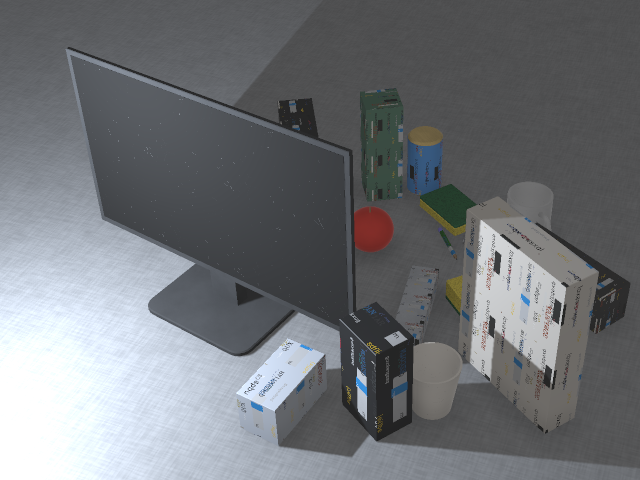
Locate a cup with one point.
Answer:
(434, 369)

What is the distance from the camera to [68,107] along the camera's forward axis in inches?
89.70

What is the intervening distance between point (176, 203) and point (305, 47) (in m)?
0.925

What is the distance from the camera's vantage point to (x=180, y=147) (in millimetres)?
1564

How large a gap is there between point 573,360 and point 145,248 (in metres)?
0.822

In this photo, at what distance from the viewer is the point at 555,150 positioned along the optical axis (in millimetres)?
2067

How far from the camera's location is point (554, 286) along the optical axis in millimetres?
1333

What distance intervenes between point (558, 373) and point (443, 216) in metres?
0.518

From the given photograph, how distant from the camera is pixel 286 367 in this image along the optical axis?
59.39 inches

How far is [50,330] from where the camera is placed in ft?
5.590

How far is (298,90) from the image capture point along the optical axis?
90.47 inches

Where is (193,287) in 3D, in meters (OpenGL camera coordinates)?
(-0.218, -0.082, -1.761)

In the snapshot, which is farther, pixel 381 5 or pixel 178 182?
pixel 381 5

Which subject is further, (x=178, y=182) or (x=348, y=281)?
(x=178, y=182)

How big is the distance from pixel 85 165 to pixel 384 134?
2.104 ft

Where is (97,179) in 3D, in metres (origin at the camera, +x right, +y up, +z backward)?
(-0.383, 0.104, -1.757)

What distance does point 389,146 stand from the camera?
74.12 inches
